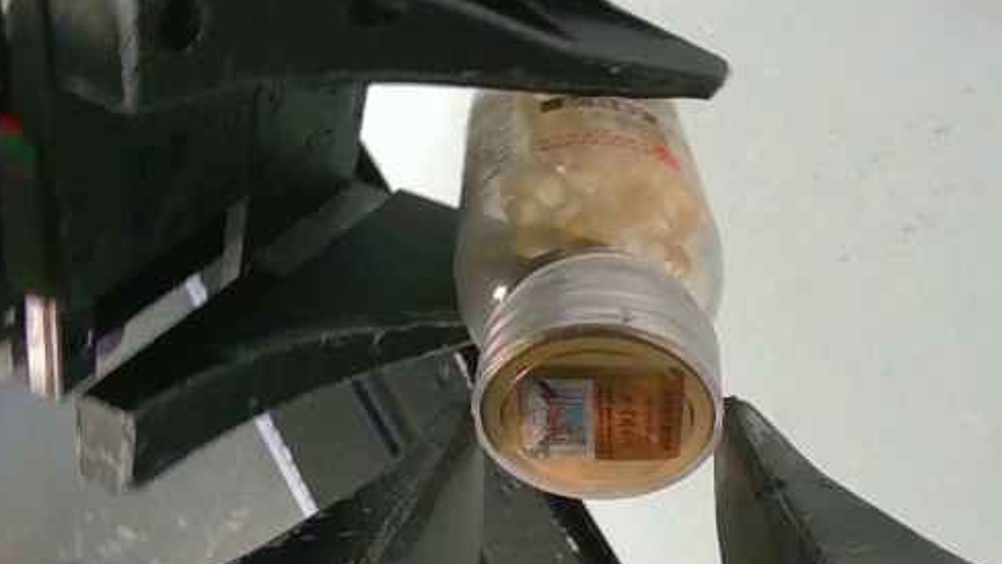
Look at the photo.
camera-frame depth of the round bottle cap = 13.6 centimeters.
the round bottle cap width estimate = 3.6 centimeters.
